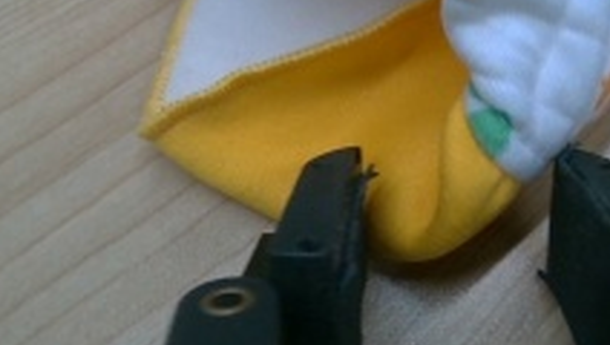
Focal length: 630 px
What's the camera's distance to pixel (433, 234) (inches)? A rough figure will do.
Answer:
approx. 4 inches
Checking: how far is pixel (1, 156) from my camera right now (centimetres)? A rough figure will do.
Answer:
approx. 13 centimetres
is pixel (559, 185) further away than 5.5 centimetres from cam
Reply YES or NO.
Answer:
YES
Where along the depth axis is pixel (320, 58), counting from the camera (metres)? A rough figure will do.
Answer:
approx. 0.11 metres
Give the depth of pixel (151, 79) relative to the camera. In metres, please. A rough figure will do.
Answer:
approx. 0.14 metres
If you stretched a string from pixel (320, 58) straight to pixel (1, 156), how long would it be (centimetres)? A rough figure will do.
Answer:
approx. 7 centimetres
